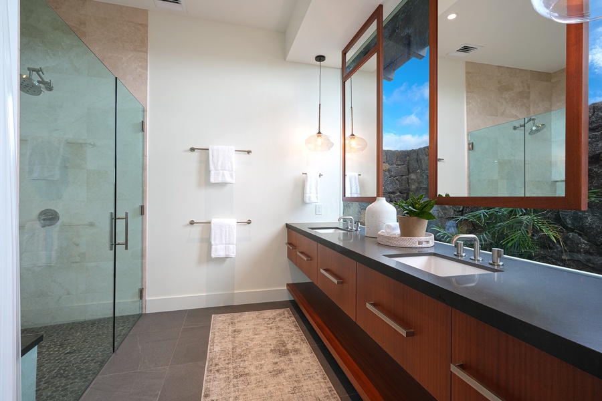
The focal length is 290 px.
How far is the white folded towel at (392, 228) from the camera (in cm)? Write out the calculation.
Edge pixels: (382, 230), (400, 230)
Actual size ≈ 10.8 cm
Size in the image = 400 - 382 = 18 px
Distance from the camera = focal length · actual size / size in the image = 290 · 10.8 / 18 = 174.0 cm
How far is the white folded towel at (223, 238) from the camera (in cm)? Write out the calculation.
Edge pixels: (223, 218), (223, 257)
Actual size ≈ 37.6 cm
Size in the image = 257 - 218 = 39 px
Distance from the camera = focal length · actual size / size in the image = 290 · 37.6 / 39 = 279.6 cm
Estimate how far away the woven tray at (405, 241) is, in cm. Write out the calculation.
Edge pixels: (376, 239), (434, 240)
Actual size ≈ 31.6 cm
Size in the image = √((434 - 376)² + (240 - 239)²) = 58 px
Distance from the camera = focal length · actual size / size in the image = 290 · 31.6 / 58 = 158.0 cm
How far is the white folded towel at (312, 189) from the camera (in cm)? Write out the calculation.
Edge pixels: (312, 172), (311, 203)
Actual size ≈ 32.8 cm
Size in the image = √((312 - 311)² + (203 - 172)²) = 31 px
Distance from the camera = focal length · actual size / size in the image = 290 · 32.8 / 31 = 306.8 cm
